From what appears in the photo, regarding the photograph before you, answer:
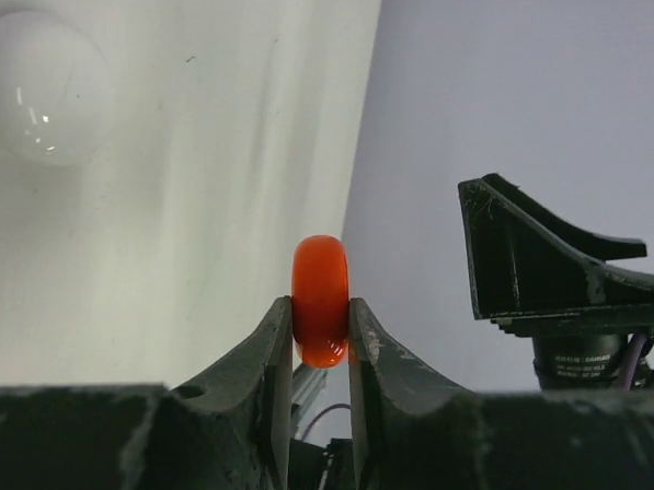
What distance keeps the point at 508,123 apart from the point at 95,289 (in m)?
0.699

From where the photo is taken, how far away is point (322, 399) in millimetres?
834

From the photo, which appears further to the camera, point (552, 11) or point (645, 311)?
point (552, 11)

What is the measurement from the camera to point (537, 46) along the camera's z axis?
0.699 m

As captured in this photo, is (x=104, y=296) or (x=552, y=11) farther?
(x=552, y=11)

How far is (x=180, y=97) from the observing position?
0.232 meters

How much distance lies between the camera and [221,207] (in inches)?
11.86

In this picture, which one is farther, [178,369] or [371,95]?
[371,95]

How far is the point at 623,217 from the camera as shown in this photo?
67.5 centimetres

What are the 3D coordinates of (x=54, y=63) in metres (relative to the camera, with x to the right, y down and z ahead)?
(-0.088, -0.058, 0.137)

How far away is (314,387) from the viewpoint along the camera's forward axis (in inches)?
27.71

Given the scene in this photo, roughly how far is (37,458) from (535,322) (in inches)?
9.73

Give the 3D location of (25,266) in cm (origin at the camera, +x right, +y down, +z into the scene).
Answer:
(-11.5, 0.8, 16.1)

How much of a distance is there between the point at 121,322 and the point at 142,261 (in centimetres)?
3.3

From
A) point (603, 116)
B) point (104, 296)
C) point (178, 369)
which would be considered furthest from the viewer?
point (603, 116)

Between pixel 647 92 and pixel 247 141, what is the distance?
673 millimetres

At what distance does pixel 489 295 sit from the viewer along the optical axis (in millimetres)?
242

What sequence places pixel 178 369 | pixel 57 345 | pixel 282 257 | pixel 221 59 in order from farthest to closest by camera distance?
pixel 282 257 → pixel 178 369 → pixel 221 59 → pixel 57 345

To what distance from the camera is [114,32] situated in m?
0.180

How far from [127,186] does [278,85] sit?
190 millimetres

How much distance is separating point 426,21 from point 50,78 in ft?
2.433

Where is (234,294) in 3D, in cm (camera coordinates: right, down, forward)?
(-7.6, 4.1, 35.3)

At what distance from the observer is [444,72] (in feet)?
2.426
